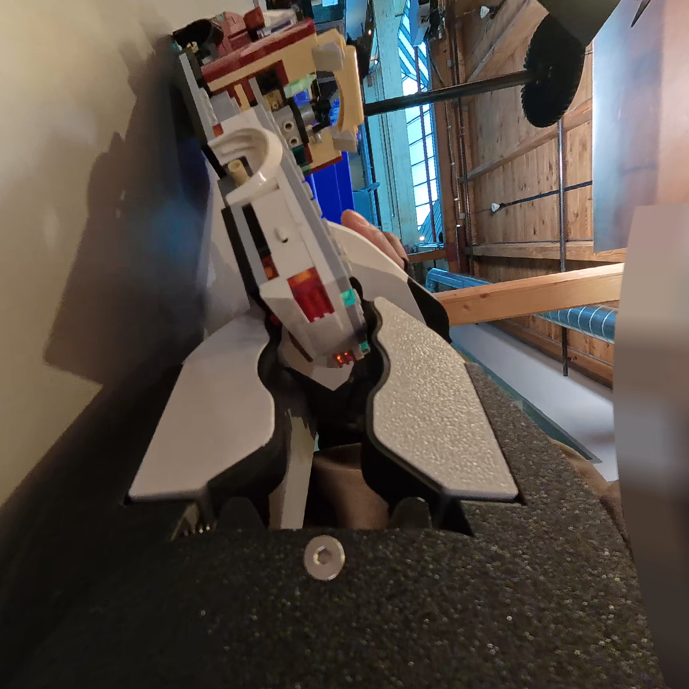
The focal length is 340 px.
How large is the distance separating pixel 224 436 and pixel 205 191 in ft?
0.51

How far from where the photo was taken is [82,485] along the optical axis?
0.06m

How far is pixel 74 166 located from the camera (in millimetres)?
86

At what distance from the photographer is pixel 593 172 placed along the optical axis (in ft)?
6.41

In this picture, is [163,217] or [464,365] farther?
[163,217]

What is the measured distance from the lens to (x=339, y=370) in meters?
0.21

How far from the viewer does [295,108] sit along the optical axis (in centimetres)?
14.1

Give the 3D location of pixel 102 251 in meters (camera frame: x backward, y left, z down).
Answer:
(-0.093, 0.070, -0.027)

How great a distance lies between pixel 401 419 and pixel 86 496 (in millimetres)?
64

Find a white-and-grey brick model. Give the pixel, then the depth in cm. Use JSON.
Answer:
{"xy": [298, 274], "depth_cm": 9.5}

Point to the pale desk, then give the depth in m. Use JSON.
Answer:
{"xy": [11, 143], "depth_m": 0.068}

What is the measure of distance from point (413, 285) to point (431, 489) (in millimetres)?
131

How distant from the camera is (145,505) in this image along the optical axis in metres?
0.06

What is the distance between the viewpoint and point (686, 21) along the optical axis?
67.74 inches

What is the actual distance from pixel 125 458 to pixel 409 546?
0.185 ft

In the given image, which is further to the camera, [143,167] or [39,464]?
[143,167]

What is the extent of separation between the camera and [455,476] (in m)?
0.07

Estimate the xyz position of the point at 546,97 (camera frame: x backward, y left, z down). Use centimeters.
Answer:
(-144.7, -86.4, -106.6)

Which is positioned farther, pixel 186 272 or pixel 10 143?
pixel 186 272
